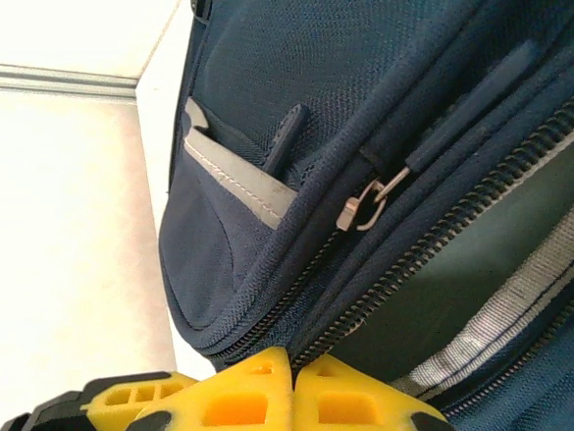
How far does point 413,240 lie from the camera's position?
0.235 feet

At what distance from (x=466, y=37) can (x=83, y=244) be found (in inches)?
27.26

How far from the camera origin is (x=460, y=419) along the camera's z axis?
9.2 cm

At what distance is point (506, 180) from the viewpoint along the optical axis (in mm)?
65

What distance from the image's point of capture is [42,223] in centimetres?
61.8

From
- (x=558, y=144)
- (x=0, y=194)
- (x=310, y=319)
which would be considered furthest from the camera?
(x=0, y=194)

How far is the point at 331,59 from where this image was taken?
103mm

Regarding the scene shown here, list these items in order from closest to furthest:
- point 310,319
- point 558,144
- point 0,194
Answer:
point 558,144, point 310,319, point 0,194

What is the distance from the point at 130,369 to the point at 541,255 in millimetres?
716

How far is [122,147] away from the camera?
2.285ft

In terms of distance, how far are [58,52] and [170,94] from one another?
21.2 centimetres

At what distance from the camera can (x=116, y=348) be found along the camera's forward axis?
0.657 m

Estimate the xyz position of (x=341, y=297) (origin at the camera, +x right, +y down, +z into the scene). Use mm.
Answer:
(11, 17, 78)

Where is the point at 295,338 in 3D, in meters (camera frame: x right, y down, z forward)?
(0.002, 0.028, 0.087)

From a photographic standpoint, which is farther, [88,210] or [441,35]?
[88,210]

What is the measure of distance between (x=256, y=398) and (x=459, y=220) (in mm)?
49

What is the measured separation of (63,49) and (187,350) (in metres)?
0.494

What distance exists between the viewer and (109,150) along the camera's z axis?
0.685m

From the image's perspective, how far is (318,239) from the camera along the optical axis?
3.43 inches

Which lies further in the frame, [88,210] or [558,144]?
[88,210]

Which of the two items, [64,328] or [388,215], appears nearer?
[388,215]

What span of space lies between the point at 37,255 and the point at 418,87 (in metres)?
0.688

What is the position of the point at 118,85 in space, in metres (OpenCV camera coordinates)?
(-0.303, -0.233, 0.691)
